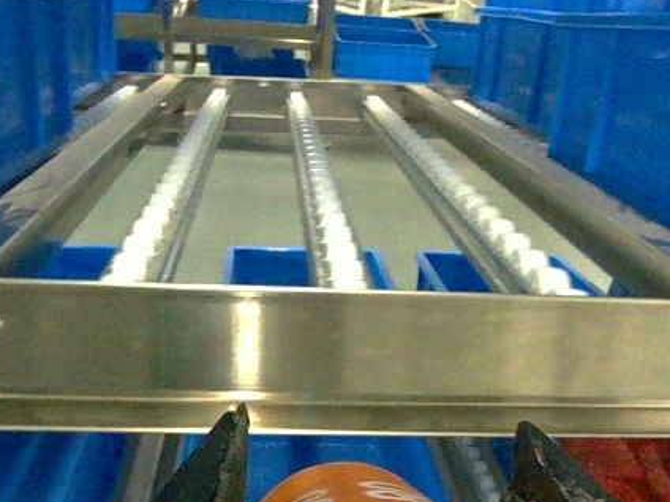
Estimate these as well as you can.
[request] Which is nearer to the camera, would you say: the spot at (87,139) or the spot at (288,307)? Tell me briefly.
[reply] Looks like the spot at (288,307).
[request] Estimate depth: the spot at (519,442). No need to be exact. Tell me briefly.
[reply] Close to 10 centimetres.
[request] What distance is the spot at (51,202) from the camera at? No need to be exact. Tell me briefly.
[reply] 48 centimetres from the camera.
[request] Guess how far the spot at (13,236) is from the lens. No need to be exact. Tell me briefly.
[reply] Roughly 41 centimetres from the viewpoint.
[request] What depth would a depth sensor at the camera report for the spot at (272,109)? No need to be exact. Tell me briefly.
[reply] The depth is 119 centimetres.
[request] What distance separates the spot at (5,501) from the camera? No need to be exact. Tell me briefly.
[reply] That's 87 centimetres.
